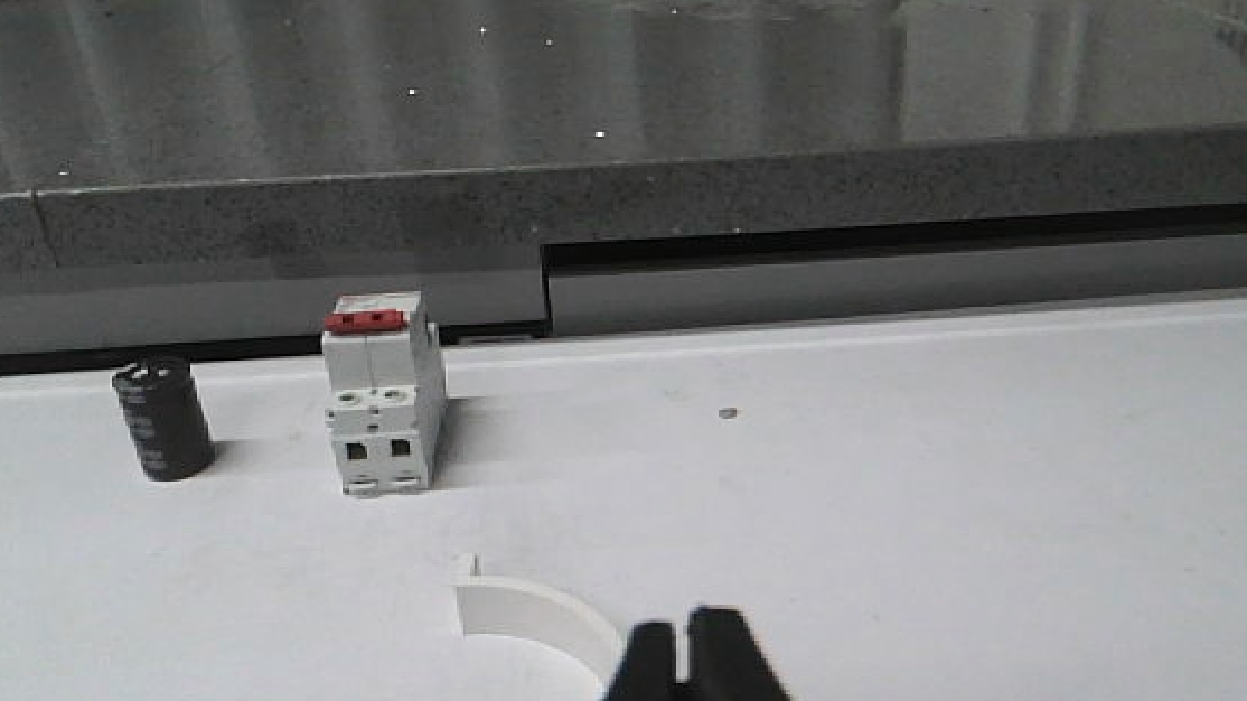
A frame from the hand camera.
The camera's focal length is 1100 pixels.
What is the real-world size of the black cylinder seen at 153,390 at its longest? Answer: I make the black cylinder seen at 153,390 about 5.2 centimeters.
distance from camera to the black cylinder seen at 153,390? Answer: Maybe 46.0 centimeters.
